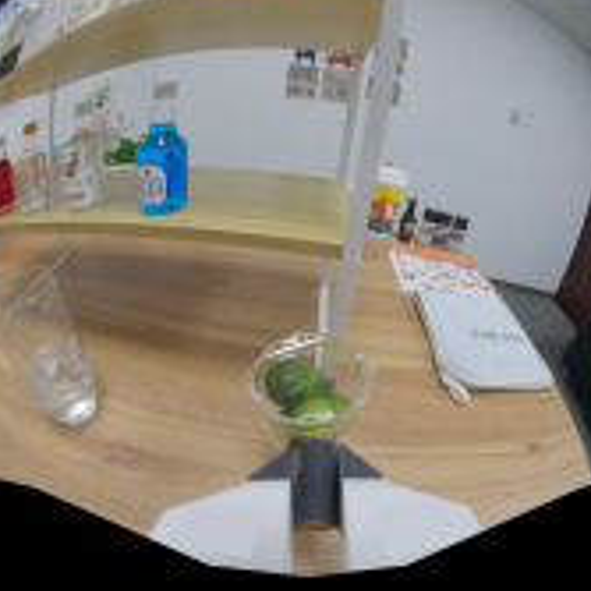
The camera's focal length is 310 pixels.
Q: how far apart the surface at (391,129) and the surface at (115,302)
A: 1.862 metres.
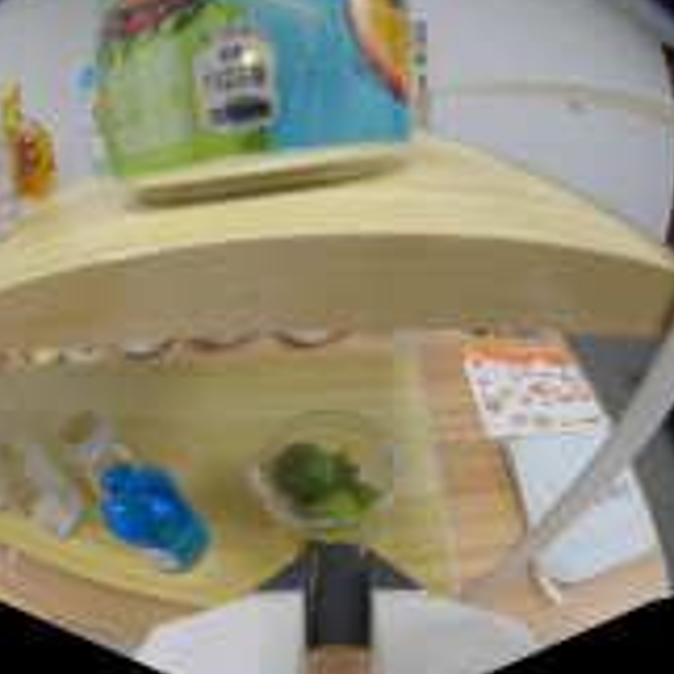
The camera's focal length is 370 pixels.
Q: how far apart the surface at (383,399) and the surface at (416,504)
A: 0.082 metres.
